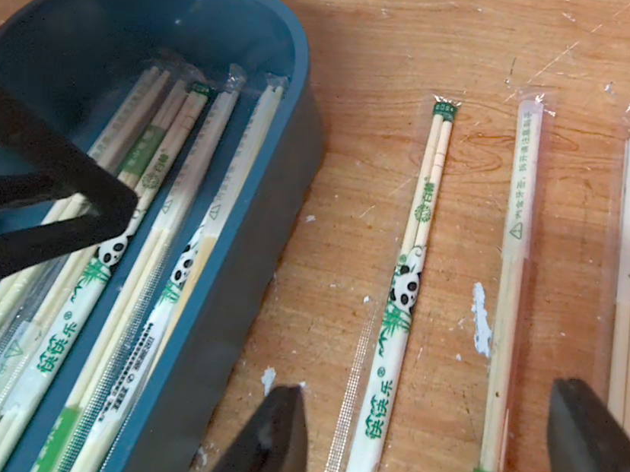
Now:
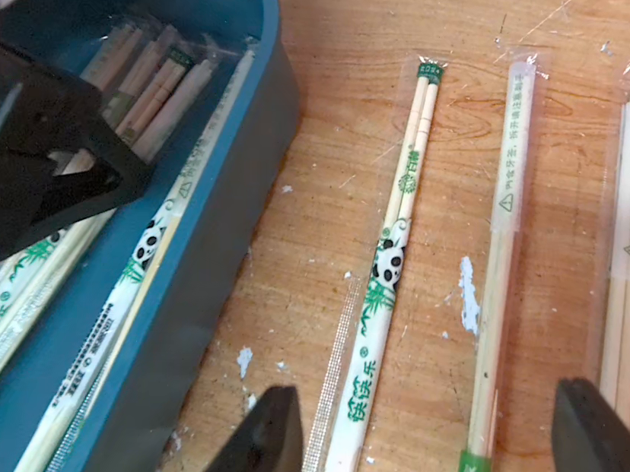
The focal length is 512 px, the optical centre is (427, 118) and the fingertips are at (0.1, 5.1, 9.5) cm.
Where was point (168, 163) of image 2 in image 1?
[205, 189]
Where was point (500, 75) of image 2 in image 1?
[510, 113]
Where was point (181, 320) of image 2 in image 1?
[212, 337]
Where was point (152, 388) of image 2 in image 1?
[183, 402]
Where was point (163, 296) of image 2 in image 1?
[197, 314]
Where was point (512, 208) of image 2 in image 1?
[522, 236]
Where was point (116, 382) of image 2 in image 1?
[152, 396]
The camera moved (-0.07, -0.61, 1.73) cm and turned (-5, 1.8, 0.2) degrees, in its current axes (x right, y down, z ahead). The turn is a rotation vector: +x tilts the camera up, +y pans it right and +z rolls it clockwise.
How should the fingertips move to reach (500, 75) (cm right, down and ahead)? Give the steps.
Match in image 1: (510, 113)
Lens distortion: small
Without the rotation = (510, 113) rotated by (5, -1.8, -0.2) degrees = (494, 68)
Shift in y = 68 - 75 = -7 px, too small to triangulate
Depth by eye ≈ 24.8 cm
Right of the camera ≈ 3.5 cm
Down from the camera ≈ -1.9 cm
Offset = (right, down, depth) - fingertips = (3.5, -1.9, 24.8) - (0.1, 5.1, 9.5) = (3.4, -7.0, 15.3) cm
Between the fingers? no
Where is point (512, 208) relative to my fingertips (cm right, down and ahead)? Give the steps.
Match in image 1: (522, 236)
Lens distortion: small, but non-square pixels can throw off triangulation
Depth by eye ≈ 20.8 cm
Right of the camera ≈ 3.5 cm
Down from the camera ≈ 3.4 cm
Offset = (right, down, depth) - fingertips = (3.5, 3.4, 20.8) - (0.1, 5.1, 9.5) = (3.4, -1.7, 11.3) cm
Between the fingers? no
